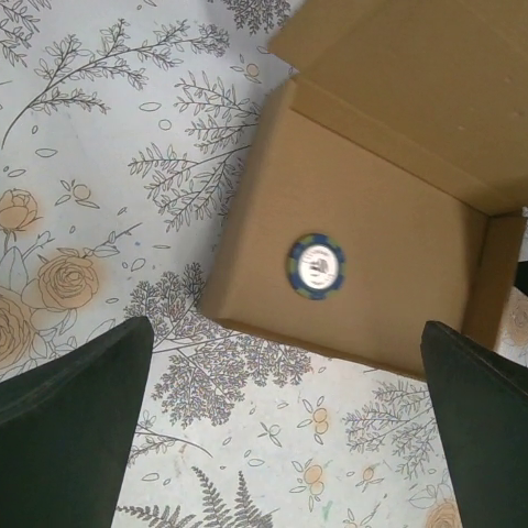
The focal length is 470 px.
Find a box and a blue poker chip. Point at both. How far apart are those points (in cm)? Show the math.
Box: pixel (466, 110), depth: about 22.8 cm
Blue poker chip: pixel (318, 257), depth: about 27.9 cm
Difference across the image: about 9.9 cm
Depth difference = 27.9 - 22.8 = 5.1 cm
Straight-line distance = sqrt(difference across the image^2 + depth difference^2) = sqrt(9.9^2 + 5.1^2) = 11.1 cm
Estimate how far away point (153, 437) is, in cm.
24.8
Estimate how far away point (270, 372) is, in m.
0.279
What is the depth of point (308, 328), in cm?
28.3
